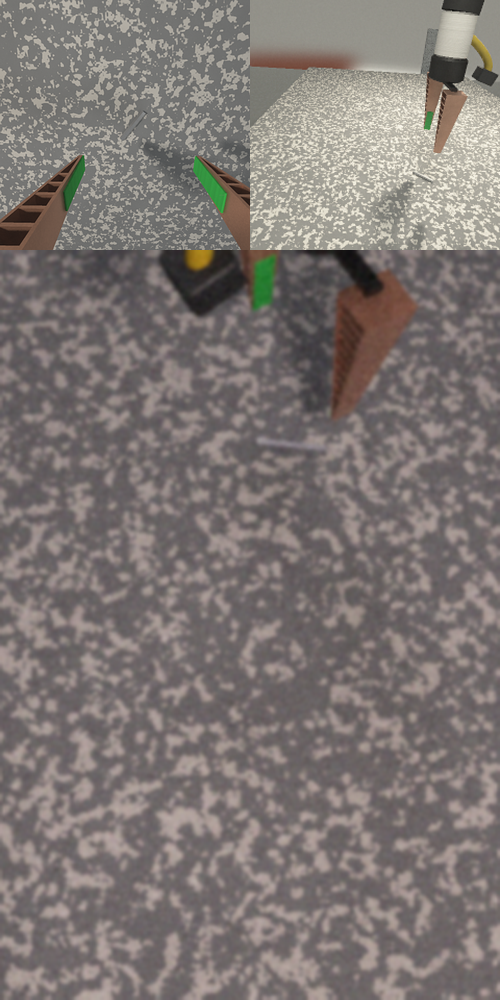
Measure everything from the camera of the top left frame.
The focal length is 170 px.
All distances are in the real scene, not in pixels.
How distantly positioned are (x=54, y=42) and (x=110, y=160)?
0.560 ft

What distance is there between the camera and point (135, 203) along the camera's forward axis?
0.906 feet

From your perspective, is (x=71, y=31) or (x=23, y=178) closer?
(x=71, y=31)

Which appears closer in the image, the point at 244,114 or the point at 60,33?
the point at 60,33

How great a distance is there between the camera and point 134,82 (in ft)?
0.717

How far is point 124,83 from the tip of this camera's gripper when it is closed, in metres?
0.116

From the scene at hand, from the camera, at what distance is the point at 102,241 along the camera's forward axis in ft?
0.989

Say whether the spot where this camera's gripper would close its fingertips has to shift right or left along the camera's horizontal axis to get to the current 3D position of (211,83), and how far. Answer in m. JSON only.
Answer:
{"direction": "right", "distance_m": 0.099}

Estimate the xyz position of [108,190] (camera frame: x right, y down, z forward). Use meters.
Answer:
(-0.026, 0.103, 0.269)

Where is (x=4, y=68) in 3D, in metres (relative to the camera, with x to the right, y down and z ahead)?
(-0.150, -0.071, 0.215)

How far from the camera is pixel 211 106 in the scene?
0.745 ft

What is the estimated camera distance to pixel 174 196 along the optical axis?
27.1 cm

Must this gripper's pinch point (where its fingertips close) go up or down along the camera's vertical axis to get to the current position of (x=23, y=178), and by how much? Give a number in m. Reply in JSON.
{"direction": "down", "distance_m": 0.051}

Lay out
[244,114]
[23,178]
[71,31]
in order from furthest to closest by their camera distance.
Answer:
[23,178], [244,114], [71,31]

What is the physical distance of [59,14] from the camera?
0.196 metres

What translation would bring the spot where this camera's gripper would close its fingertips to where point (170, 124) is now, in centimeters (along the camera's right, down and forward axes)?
(5.1, -3.2, 9.6)

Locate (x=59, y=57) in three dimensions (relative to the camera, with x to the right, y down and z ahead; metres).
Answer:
(-0.080, -0.083, 0.210)

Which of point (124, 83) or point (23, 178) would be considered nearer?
point (124, 83)

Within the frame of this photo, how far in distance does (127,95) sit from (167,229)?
23.7 centimetres

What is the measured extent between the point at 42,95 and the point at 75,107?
0.045 metres

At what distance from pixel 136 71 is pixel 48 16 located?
0.119m

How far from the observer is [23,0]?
0.192 m

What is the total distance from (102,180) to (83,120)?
98mm

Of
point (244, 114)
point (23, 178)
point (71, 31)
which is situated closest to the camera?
point (71, 31)

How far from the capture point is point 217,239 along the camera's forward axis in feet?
0.978

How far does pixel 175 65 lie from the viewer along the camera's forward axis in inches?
8.35

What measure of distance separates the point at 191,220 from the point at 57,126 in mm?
263
